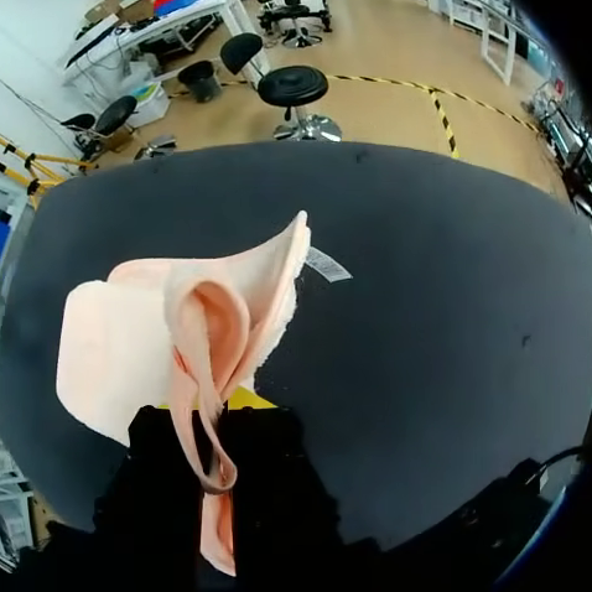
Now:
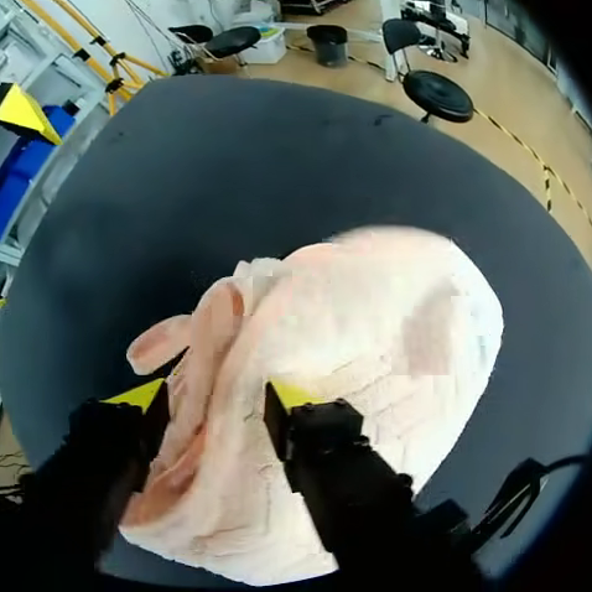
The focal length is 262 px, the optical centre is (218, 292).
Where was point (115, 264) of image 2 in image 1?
[51, 321]
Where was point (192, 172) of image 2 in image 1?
[75, 253]
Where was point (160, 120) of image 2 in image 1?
[56, 223]
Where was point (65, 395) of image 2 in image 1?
[44, 416]
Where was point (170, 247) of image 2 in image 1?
hidden
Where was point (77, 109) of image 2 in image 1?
[9, 216]
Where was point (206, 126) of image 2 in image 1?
[78, 220]
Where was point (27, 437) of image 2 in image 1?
[33, 470]
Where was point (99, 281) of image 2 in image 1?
[46, 335]
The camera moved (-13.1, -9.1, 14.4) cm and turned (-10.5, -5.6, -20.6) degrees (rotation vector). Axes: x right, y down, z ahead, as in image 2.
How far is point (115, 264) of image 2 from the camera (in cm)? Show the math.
Same point in image 1: (51, 321)
Lens distortion: too large to triangulate
Depth by eye ≈ 26.8 cm
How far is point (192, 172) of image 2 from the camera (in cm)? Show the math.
Same point in image 1: (75, 253)
Lens distortion: too large to triangulate
Depth by eye ≈ 25.2 cm
